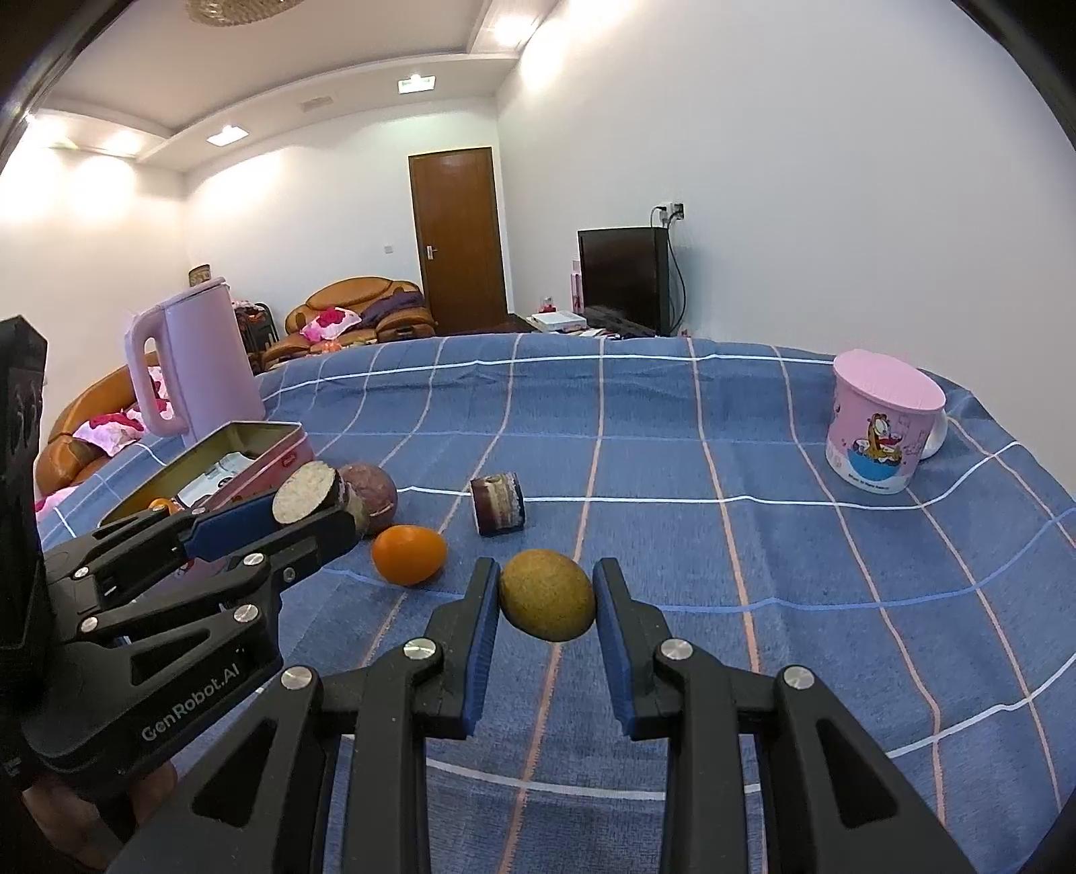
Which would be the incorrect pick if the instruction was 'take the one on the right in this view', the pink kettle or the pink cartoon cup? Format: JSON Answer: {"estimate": "the pink kettle"}
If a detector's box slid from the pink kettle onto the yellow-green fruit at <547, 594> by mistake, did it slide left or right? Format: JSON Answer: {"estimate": "right"}
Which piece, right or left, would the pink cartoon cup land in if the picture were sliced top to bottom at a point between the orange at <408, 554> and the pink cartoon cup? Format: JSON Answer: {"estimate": "right"}
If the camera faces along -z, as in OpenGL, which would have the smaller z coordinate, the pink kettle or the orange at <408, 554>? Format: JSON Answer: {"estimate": "the pink kettle"}
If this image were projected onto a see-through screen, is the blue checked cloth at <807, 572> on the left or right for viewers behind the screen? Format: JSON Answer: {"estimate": "left"}
